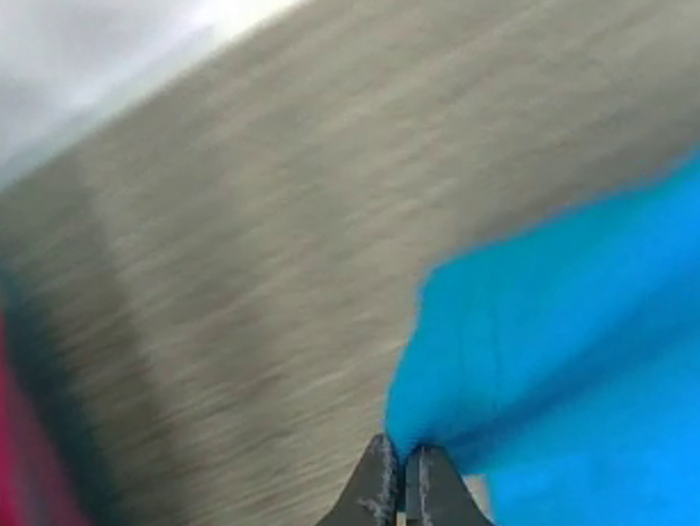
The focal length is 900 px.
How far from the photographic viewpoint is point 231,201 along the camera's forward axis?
302 millimetres

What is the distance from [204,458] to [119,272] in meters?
0.072

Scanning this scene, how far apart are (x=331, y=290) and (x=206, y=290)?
0.047 metres

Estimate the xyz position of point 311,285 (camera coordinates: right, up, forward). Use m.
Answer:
(-0.012, -0.008, 0.288)

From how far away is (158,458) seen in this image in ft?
1.022

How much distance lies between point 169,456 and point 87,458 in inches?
1.40

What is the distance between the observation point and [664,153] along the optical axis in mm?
243

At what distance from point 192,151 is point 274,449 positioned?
0.338 feet

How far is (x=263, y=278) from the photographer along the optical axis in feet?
0.970

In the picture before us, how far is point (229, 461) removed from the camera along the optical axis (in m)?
0.299

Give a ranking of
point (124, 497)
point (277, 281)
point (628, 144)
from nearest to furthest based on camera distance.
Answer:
point (628, 144)
point (277, 281)
point (124, 497)

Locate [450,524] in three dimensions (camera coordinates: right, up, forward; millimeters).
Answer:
(12, -31, 102)

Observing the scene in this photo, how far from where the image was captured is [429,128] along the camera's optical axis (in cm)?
27.3

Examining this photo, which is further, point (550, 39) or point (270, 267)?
point (270, 267)

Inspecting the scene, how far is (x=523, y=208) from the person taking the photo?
0.851ft

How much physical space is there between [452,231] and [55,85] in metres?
0.149

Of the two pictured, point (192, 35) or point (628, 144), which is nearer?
point (628, 144)

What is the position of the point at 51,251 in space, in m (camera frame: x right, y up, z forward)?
(-0.107, 0.003, 0.334)

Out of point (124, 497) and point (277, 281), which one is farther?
point (124, 497)

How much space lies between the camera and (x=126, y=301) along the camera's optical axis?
0.319 m

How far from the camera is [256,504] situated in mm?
294

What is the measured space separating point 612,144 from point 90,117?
0.183 m

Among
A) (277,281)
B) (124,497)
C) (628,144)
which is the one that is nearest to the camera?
(628,144)
